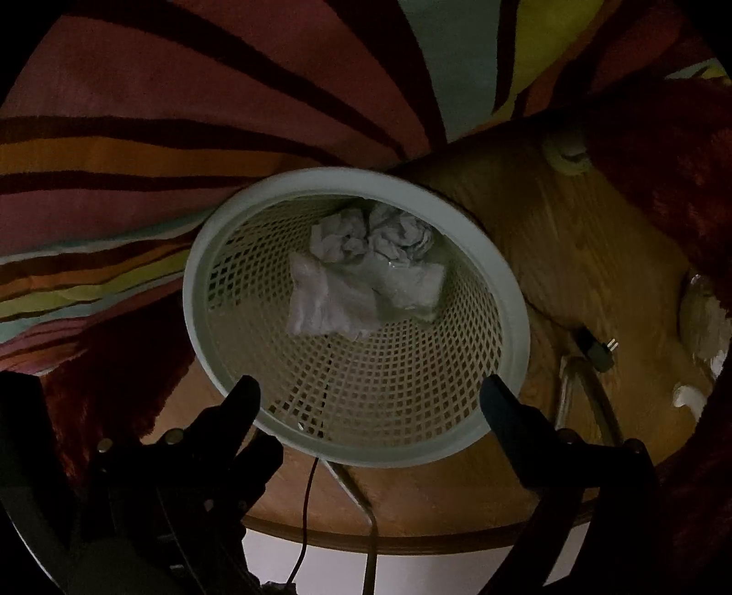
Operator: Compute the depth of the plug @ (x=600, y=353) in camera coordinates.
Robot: That's 31.4 centimetres.
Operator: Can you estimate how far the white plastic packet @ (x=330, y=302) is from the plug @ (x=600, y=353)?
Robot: Looks like 39.4 centimetres.
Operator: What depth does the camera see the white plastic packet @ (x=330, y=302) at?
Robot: Its depth is about 28.5 centimetres.
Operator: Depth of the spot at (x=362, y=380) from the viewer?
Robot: Roughly 30.3 centimetres.
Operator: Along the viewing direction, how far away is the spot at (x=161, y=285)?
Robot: I'd estimate 20.9 centimetres.
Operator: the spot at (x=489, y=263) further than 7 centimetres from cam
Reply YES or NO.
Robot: YES.
